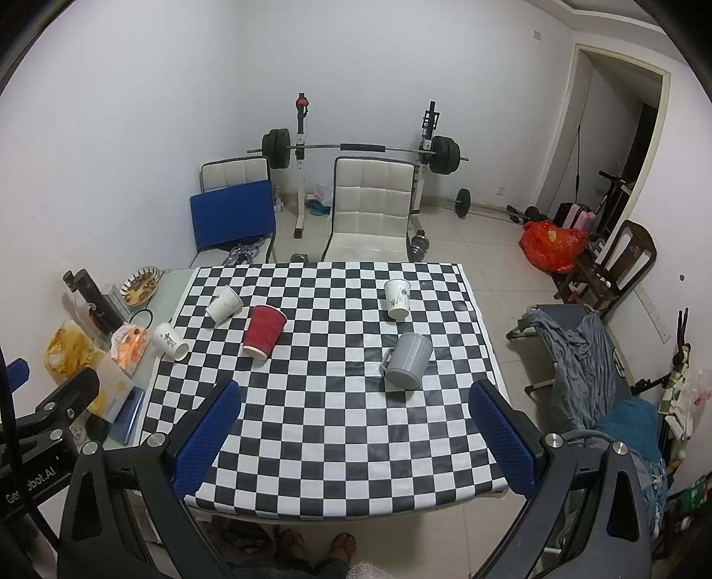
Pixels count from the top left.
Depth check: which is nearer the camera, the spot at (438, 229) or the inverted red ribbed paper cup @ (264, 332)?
The inverted red ribbed paper cup @ (264, 332)
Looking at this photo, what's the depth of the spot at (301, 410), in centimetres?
54.0 cm
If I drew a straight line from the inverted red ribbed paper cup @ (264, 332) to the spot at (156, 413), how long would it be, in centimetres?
34.7 cm
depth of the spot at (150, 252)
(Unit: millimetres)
877 mm
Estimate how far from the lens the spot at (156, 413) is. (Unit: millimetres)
485 mm
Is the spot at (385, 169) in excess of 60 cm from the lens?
Yes
